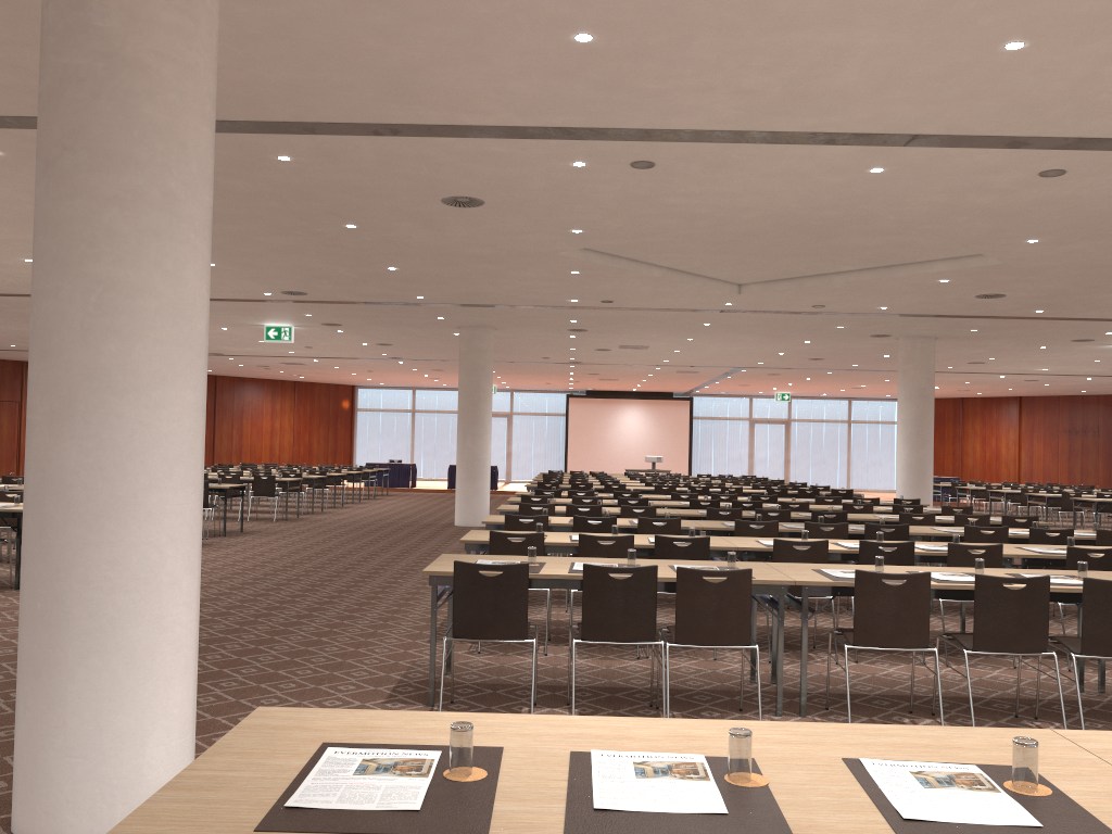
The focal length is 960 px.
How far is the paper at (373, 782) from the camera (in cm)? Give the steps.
Opposite edges: (285, 804), (441, 751)
Actual size ≈ 37.6 cm
Apparent size = √((441 - 285)² + (804 - 751)²) = 165 px
Depth = focal length · actual size / apparent size = 960 · 37.6 / 165 = 218.8 cm
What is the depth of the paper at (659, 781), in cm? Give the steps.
Opposite edges: (591, 780), (717, 785)
Actual size ≈ 29.2 cm
Apparent size = √((717 - 591)² + (785 - 780)²) = 126 px
Depth = focal length · actual size / apparent size = 960 · 29.2 / 126 = 222.5 cm
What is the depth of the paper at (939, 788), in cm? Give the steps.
Opposite edges: (859, 760), (1041, 825)
Actual size ≈ 44.5 cm
Apparent size = √((1041 - 859)² + (825 - 760)²) = 193 px
Depth = focal length · actual size / apparent size = 960 · 44.5 / 193 = 221.3 cm
